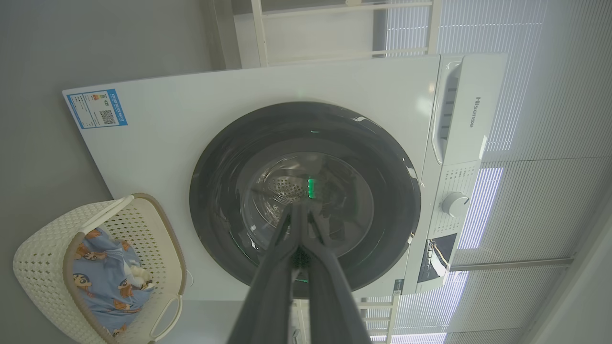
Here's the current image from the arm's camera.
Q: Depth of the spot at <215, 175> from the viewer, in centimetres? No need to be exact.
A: ~47 centimetres
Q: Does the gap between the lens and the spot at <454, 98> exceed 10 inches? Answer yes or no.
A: yes
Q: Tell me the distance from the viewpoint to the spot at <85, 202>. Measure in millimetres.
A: ~487 millimetres
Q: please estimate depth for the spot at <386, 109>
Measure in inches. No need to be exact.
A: ~17 inches
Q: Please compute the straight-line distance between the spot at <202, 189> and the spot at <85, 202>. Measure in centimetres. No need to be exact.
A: ~27 centimetres
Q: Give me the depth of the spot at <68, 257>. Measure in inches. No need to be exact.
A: ~13 inches
